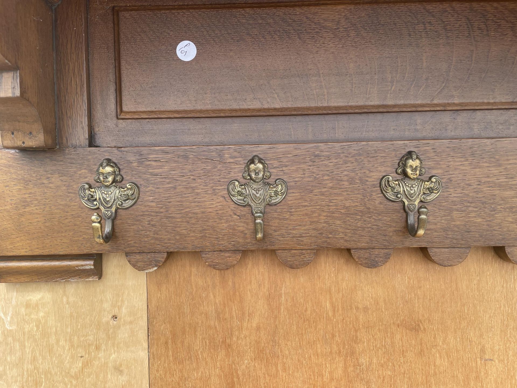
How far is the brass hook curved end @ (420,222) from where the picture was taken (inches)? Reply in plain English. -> From the lens, the brass hook curved end @ (420,222) is about 22.4 in away.
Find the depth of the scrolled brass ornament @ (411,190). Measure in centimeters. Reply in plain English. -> Measured from the camera, the scrolled brass ornament @ (411,190) is 59.5 cm away.
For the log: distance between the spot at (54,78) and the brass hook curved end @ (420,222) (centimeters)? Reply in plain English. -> Between the spot at (54,78) and the brass hook curved end @ (420,222), the distance is 52.2 cm.
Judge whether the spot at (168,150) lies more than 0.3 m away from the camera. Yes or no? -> Yes
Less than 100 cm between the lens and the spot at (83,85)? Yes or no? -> Yes
